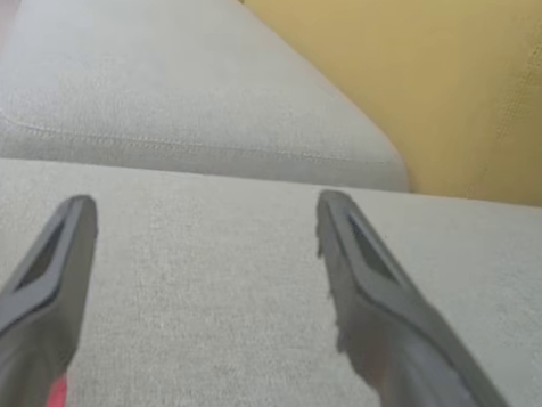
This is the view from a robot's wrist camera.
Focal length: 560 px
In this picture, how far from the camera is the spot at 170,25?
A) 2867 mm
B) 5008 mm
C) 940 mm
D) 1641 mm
C)
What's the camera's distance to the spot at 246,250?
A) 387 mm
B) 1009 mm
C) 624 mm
A)
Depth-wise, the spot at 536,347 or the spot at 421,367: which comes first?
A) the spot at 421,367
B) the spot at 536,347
A)
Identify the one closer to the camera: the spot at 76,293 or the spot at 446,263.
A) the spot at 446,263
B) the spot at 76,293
B)
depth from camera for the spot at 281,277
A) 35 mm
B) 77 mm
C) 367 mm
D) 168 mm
C)
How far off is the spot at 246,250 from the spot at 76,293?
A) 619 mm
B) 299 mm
B)
